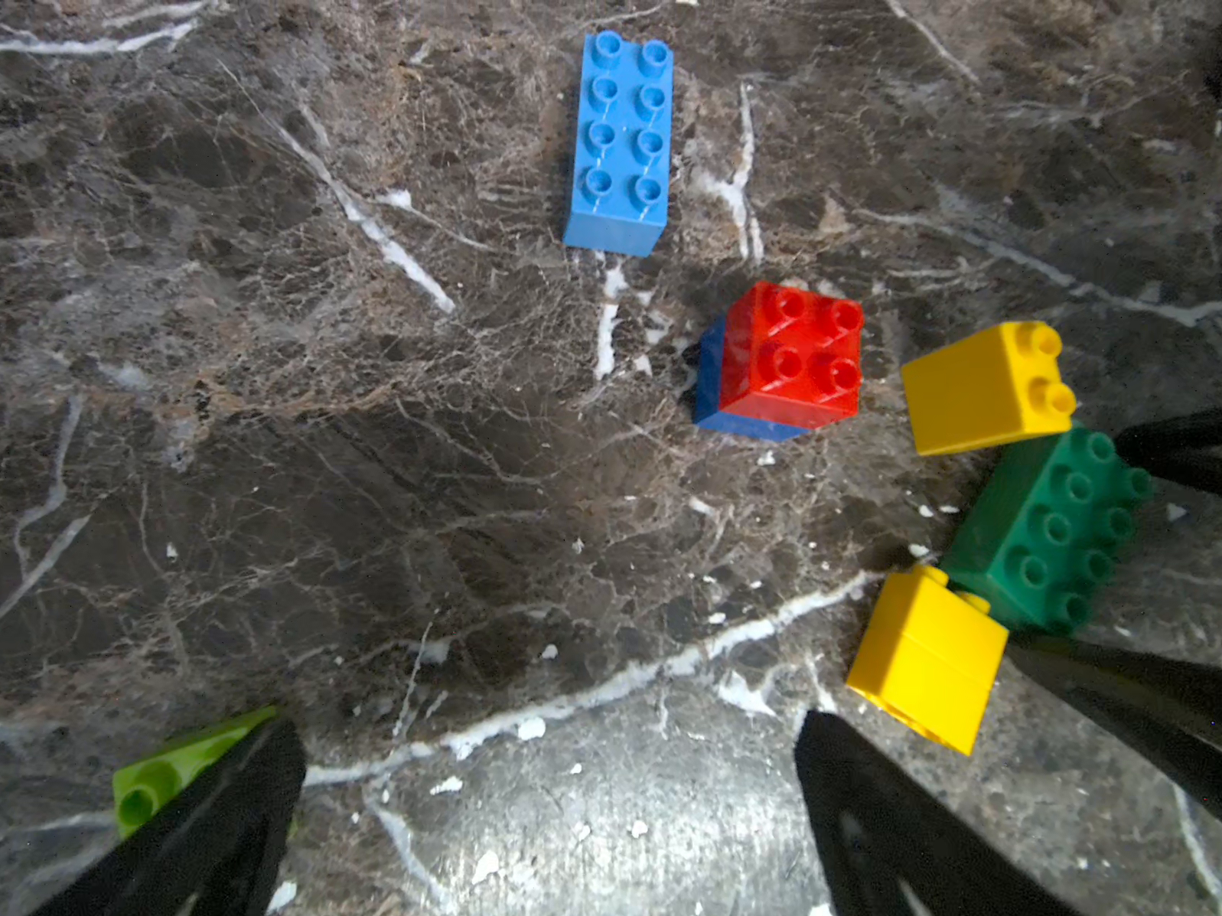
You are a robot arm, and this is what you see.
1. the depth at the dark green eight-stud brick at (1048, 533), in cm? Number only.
16.4
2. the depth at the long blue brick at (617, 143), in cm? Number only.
16.9
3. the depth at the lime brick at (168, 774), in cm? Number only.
12.3
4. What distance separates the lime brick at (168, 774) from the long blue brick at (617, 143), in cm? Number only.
20.7
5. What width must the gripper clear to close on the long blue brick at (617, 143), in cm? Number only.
3.0
